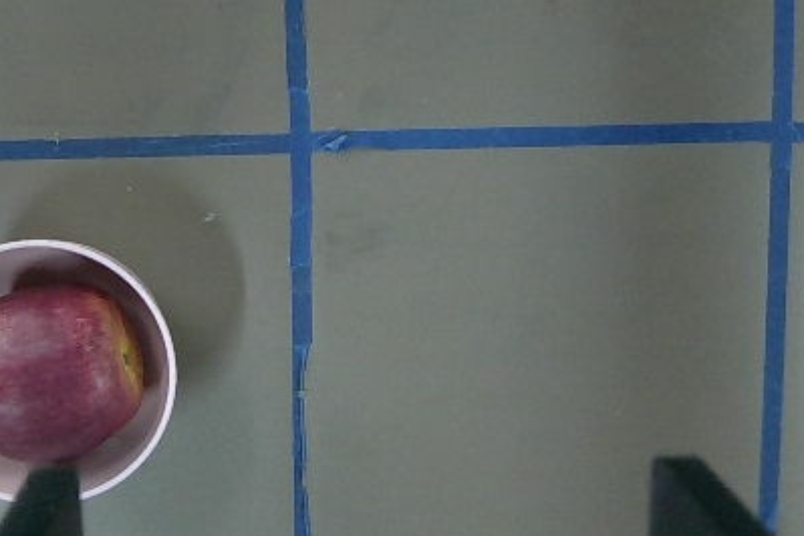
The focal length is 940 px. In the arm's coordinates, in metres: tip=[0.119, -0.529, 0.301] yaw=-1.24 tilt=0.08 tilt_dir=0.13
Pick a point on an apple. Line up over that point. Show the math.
Apple: at (51, 357)
Where the gripper would land: (311, 251)
Error right in the picture ≈ -0.113 m
Error up in the picture ≈ -0.034 m
Picture right, in the arm's axes = (cos(yaw), sin(yaw)) = (cos(-1.24), sin(-1.24)) = (0.325, -0.946)
Picture up, in the arm's axes = (-sin(yaw), cos(yaw)) = (0.946, 0.325)
Move = error right × picture right + error up × picture up = -0.113 × (0.325, -0.946) + (-0.034) × (0.946, 0.325) = (-0.069, 0.096) m
Target = tip + move = (0.119, -0.529) + (-0.069, 0.096) = (0.050, -0.433) m
Distance to move = √((-0.069)² + 0.096²) = 0.118 m
Lined up already (within 0.02 m)? 0.118 ≥ 0.02, so no
